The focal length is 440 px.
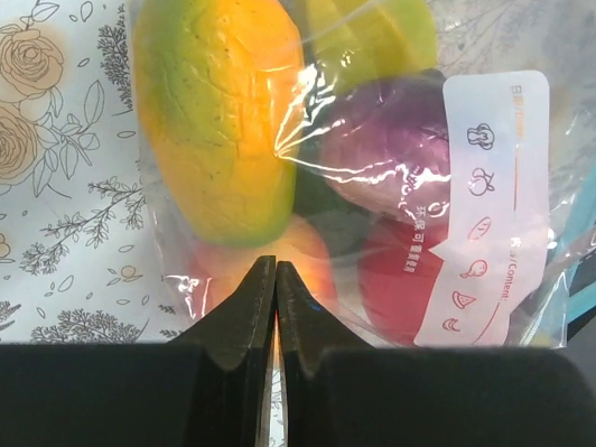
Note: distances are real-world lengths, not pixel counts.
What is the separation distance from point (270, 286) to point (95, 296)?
0.163 meters

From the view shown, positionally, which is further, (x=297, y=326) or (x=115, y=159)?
(x=115, y=159)

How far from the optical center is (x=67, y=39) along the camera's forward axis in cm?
18.8

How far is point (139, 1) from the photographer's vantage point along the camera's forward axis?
0.632 feet

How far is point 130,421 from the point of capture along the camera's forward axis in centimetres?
3.0

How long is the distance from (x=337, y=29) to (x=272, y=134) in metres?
0.059

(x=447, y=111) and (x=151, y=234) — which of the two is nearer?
(x=447, y=111)

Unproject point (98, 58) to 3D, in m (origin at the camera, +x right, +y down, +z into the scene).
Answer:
(-0.092, -0.076, 0.196)

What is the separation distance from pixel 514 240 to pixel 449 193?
0.029 m

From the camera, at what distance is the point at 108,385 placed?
3.1cm

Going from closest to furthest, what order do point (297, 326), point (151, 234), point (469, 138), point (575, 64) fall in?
1. point (297, 326)
2. point (469, 138)
3. point (151, 234)
4. point (575, 64)

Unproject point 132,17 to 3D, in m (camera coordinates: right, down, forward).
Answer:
(-0.075, -0.094, 0.194)

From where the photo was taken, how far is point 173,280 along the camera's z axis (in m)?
0.240

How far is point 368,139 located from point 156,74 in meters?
0.077

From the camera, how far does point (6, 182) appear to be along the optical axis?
7.85 inches

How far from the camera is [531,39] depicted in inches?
11.50

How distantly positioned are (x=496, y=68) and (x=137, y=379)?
0.316 meters

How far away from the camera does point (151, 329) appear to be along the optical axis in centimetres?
26.0

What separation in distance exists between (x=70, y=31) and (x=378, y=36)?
0.440 feet

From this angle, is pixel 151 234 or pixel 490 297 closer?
pixel 490 297

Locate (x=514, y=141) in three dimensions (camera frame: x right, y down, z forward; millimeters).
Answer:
(75, -28, 153)

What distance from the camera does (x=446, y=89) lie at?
157mm

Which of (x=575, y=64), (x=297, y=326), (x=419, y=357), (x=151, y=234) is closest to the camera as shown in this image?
(x=419, y=357)
